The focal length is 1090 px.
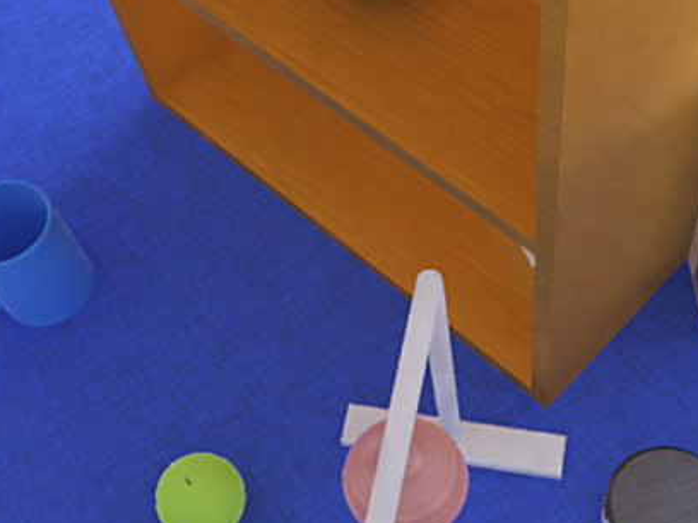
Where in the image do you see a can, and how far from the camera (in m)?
(668, 513), 0.719 m

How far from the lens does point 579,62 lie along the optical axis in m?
0.486

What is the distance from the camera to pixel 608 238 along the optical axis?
0.671m

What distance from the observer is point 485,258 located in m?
0.860

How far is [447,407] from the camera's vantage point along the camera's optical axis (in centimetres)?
72.6

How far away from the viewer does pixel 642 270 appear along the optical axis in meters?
0.776

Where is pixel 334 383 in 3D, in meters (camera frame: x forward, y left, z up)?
(0.838, 0.011, -0.094)

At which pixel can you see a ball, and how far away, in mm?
(421, 481), 551 mm

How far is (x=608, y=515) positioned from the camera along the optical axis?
28.63 inches

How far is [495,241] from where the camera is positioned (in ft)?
2.843

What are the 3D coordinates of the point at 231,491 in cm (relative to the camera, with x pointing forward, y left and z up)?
(75.7, 8.1, -15.9)

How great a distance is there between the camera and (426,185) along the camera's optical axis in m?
0.902
